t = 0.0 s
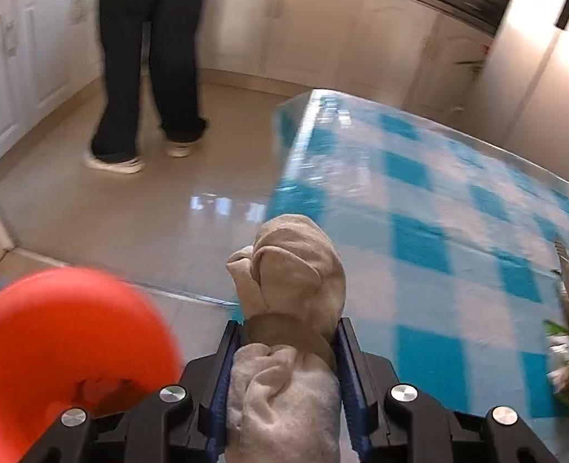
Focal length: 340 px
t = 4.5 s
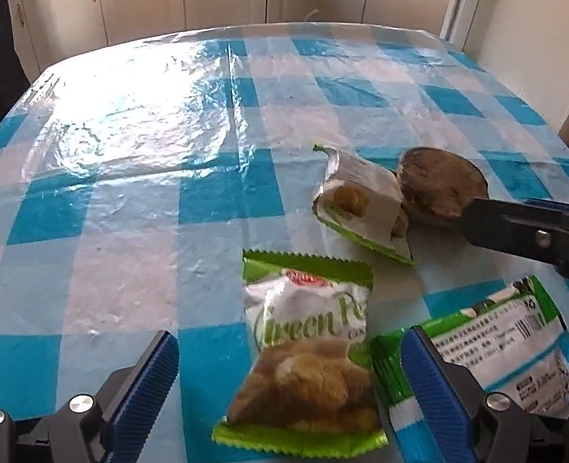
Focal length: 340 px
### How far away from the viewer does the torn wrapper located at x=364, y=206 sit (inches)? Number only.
6.3

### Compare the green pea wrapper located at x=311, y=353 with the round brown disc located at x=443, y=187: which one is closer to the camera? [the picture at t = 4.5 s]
green pea wrapper

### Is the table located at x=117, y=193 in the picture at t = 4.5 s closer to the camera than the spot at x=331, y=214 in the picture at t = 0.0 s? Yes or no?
Yes

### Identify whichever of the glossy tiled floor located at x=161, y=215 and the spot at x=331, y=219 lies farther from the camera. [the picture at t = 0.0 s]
glossy tiled floor located at x=161, y=215

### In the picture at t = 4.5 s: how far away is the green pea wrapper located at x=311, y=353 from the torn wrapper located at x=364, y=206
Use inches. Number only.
3.1

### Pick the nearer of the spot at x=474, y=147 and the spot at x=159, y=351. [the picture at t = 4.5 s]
spot at x=159, y=351

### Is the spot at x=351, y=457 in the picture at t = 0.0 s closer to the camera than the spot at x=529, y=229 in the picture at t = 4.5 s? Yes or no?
No

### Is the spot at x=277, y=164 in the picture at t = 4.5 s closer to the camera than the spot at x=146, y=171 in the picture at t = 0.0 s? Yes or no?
Yes

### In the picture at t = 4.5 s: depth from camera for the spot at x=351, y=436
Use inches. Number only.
3.8

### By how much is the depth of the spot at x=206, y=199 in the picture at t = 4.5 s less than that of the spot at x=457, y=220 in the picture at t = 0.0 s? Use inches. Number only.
4.7

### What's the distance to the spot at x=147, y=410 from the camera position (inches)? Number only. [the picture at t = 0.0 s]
2.6

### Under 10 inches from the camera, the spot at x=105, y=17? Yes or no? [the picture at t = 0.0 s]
No

